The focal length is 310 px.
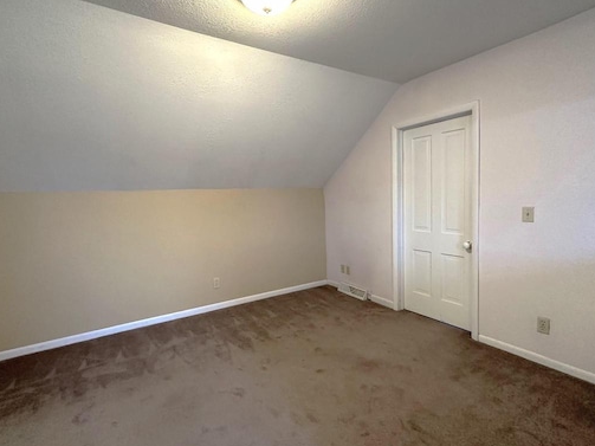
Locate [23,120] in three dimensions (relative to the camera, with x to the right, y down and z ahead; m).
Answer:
(-1.97, -0.74, 2.17)

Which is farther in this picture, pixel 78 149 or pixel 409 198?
pixel 409 198

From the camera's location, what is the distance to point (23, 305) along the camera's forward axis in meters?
2.64

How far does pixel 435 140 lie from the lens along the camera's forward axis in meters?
3.01

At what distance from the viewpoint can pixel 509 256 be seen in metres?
2.49

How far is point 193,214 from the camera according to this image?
345cm

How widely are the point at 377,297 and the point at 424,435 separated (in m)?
2.01

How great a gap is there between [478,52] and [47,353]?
4416mm

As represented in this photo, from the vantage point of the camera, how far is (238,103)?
8.95 ft

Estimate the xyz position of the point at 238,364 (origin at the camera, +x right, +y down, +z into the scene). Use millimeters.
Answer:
(-464, 1104, 2439)

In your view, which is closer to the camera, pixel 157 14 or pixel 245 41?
pixel 157 14

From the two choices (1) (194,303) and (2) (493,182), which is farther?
(1) (194,303)

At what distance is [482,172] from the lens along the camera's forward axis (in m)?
2.59

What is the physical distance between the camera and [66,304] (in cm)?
282

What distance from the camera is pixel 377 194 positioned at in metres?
3.55

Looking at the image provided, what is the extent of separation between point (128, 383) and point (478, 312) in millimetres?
2819

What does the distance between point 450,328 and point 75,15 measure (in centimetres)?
372

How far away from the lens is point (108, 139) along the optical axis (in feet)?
8.36

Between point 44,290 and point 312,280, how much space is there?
3012mm

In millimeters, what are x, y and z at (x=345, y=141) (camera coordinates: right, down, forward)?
(570, -970, 3683)

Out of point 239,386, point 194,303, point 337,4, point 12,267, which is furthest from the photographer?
point 194,303

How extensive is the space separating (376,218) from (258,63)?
207 centimetres

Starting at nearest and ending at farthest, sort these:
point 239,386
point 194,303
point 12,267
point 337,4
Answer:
point 337,4 < point 239,386 < point 12,267 < point 194,303
